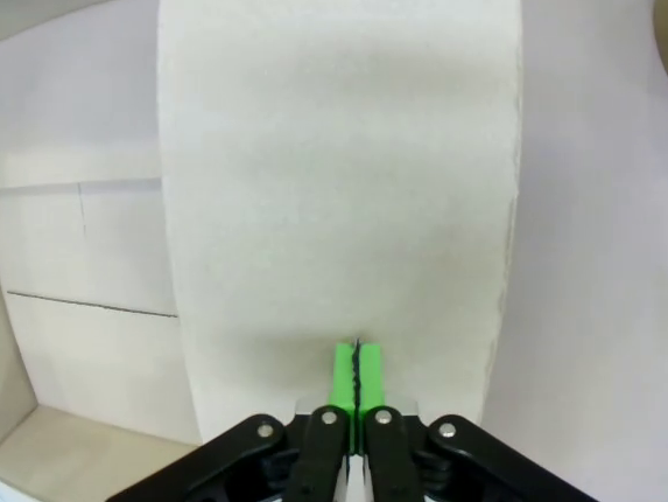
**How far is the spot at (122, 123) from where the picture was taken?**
~9 inches

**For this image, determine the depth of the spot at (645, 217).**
~9 inches

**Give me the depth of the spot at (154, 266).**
~10 inches

